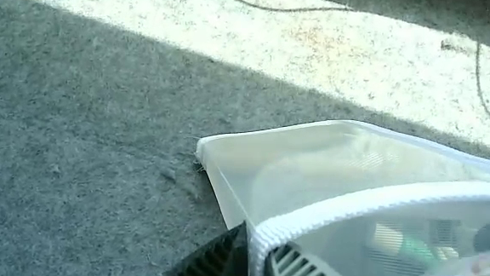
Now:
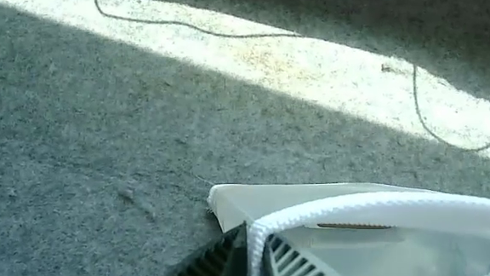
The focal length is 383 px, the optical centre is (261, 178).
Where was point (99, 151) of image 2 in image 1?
[141, 129]
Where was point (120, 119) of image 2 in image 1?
[163, 97]
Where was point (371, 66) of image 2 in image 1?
[429, 44]
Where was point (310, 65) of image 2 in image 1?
[363, 41]
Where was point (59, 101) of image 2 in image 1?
[102, 77]
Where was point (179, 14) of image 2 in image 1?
out of view
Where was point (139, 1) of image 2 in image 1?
out of view
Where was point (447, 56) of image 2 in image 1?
out of view
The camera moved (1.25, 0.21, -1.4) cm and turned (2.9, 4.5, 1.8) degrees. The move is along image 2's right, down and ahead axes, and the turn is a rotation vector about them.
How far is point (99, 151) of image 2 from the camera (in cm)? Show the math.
In image 1: (141, 129)
Lens distortion: small
Without the rotation = (141, 129) rotated by (-2.9, -4.5, -1.8) degrees = (107, 152)
Shift in x = 107 − 99 = 8 px, too small to triangulate
Depth ≈ 32.3 cm
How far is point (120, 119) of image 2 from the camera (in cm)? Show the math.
In image 1: (163, 97)
Lens distortion: small
Without the rotation = (163, 97) rotated by (-2.9, -4.5, -1.8) degrees = (129, 119)
Shift in x = 129 − 120 = 9 px, too small to triangulate
Depth ≈ 33.2 cm
